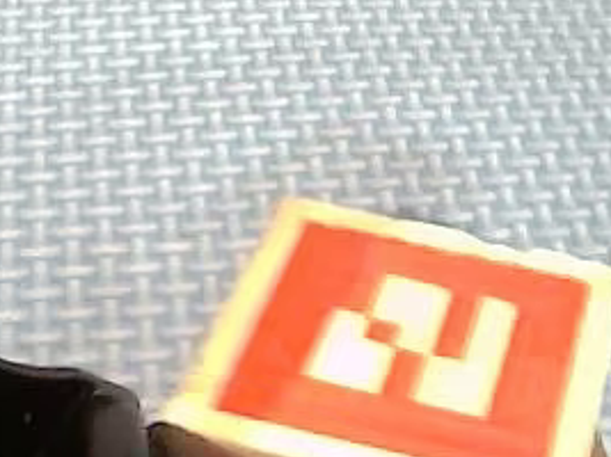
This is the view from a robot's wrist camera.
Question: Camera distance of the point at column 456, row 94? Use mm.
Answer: I'd say 229 millimeters.

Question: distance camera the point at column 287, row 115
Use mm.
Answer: That's 222 millimeters.

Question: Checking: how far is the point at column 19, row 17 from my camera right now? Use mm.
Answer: The camera is 236 millimeters from the point at column 19, row 17.

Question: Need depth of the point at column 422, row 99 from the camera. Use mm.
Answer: Roughly 227 millimeters from the viewpoint.

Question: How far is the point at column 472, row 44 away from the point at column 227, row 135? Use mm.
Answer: I'd say 46 millimeters.

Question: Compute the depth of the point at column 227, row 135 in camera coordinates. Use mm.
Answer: Depth: 217 millimeters.

